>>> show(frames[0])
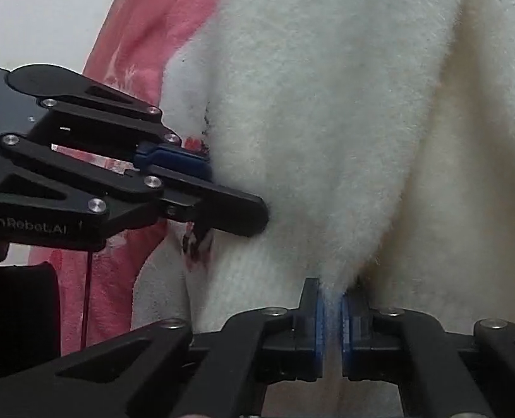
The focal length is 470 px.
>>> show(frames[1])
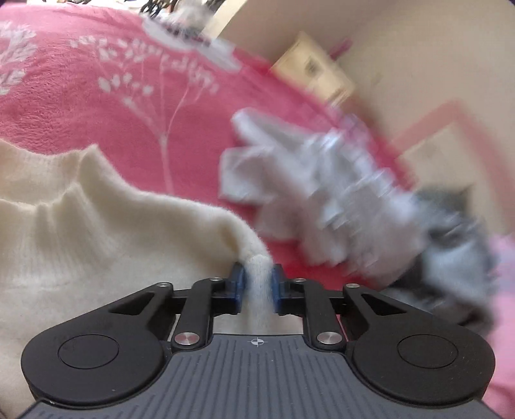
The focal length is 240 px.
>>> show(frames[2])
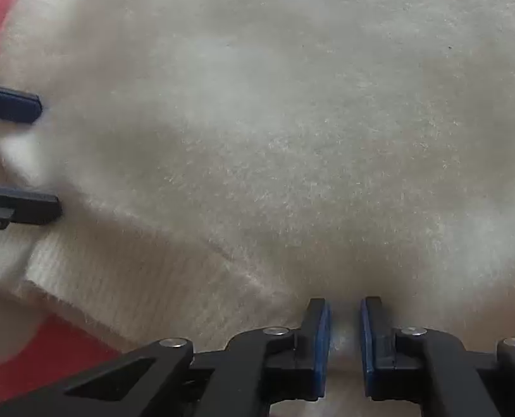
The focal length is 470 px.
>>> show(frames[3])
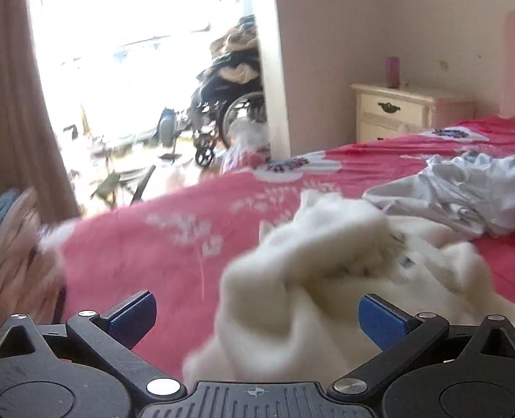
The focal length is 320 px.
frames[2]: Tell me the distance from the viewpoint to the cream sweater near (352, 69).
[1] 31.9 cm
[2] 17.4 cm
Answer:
[2]
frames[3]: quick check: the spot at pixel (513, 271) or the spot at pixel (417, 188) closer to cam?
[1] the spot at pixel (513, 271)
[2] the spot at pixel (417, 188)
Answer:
[1]
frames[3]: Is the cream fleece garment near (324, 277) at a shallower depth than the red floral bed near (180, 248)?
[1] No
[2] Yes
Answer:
[2]
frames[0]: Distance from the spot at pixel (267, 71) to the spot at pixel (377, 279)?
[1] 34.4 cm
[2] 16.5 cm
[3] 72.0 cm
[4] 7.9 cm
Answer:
[4]
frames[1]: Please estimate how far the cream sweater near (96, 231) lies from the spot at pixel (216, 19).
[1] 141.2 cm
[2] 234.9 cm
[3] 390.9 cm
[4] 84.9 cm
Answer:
[1]
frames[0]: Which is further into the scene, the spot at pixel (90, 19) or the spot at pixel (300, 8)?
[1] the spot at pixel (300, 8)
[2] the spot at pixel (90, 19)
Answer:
[2]
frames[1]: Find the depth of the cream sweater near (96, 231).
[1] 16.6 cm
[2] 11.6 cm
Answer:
[2]
